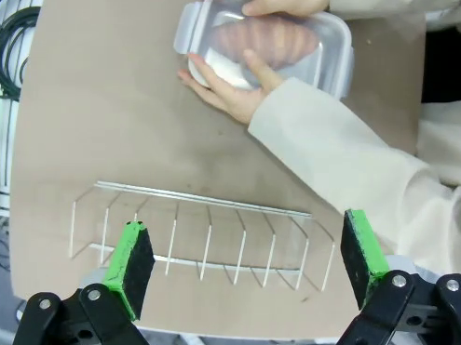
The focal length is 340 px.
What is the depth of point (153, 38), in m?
0.44
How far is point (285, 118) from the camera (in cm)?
34.6
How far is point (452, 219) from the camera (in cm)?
31.9
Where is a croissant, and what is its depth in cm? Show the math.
Position in the image: (282, 41)
Edges: (212, 32), (313, 49)
Size in pixels = sqrt((313 - 212)^2 + (49 - 32)^2) = 102 px
True size: about 13.3 cm
Distance from the camera = focal length * true size / size in pixels = 340 * 13.3 / 102 = 44.3 cm
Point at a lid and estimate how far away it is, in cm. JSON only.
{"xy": [308, 49], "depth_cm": 42.7}
